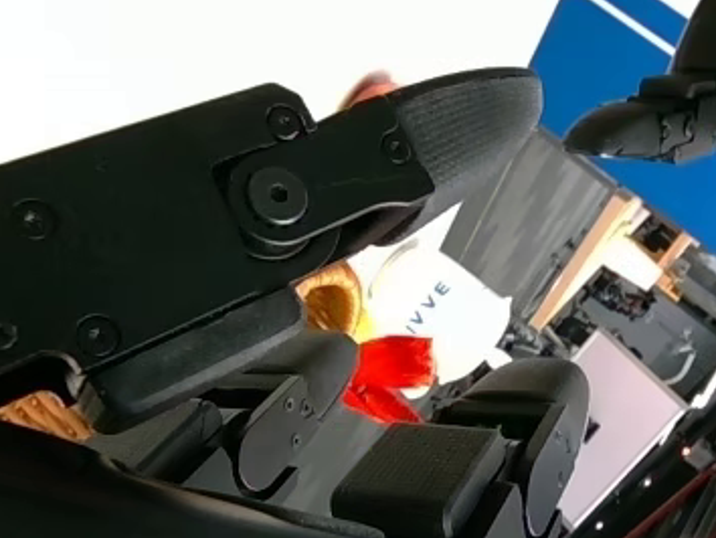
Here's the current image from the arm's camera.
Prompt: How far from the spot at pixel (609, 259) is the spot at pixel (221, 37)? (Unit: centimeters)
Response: Around 127.7 cm

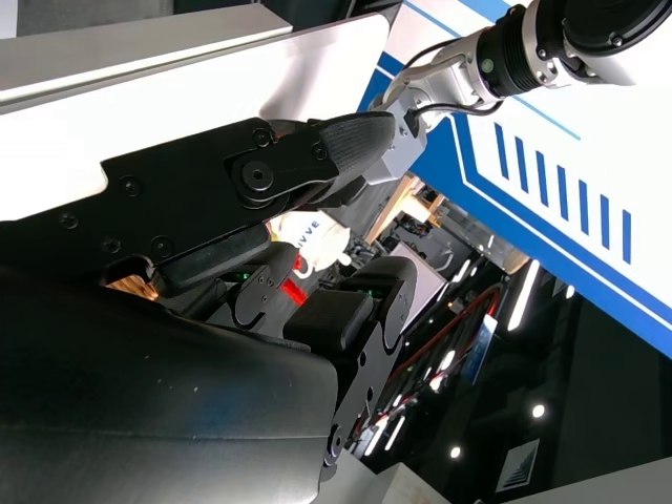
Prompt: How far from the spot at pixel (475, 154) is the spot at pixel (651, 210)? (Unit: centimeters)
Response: Around 48.1 cm

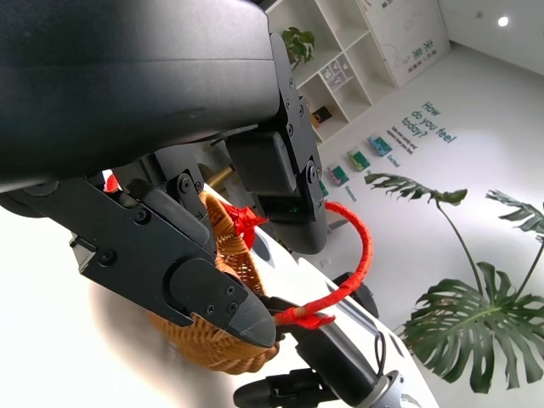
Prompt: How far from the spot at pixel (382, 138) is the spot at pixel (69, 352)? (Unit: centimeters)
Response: Around 332.9 cm

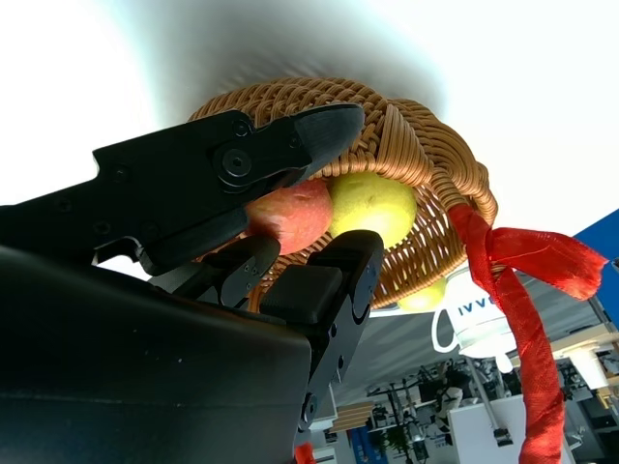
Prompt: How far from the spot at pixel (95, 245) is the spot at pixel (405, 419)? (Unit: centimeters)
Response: Around 435.2 cm

